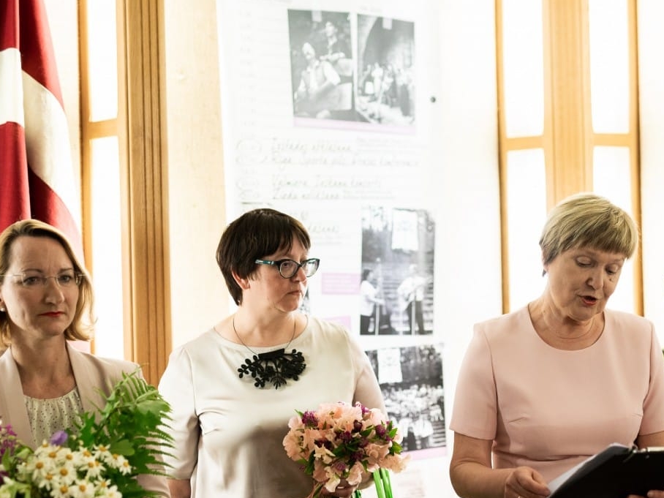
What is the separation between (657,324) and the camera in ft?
15.5

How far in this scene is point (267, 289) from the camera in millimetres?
2900

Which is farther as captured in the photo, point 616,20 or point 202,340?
point 616,20

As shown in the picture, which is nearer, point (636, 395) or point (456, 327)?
point (636, 395)

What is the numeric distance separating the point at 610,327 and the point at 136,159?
201 cm

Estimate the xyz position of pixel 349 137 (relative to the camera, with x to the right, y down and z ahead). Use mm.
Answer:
(82, -527, 4385)

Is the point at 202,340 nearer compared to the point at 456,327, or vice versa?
the point at 202,340

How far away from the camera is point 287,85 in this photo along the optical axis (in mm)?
4188

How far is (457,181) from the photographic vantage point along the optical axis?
4741 millimetres

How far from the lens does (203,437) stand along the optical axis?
2877 millimetres

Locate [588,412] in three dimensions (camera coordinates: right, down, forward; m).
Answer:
(0.76, 0.48, 2.71)

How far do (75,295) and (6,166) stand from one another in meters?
0.98

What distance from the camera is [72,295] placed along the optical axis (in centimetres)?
261

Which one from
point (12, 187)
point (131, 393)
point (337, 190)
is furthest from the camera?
point (337, 190)

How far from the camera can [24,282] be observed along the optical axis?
2554mm

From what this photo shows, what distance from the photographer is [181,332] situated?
392 cm

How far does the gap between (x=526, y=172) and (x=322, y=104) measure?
1188 mm

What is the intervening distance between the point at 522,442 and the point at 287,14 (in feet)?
7.68

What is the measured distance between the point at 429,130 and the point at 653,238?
4.38ft

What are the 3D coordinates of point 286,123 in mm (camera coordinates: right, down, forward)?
(-207, -571, 4197)

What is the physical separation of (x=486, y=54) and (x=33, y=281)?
9.83ft

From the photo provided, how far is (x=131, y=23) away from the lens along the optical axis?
3787 mm

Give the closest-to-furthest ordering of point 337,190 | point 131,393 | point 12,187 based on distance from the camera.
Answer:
point 131,393 → point 12,187 → point 337,190
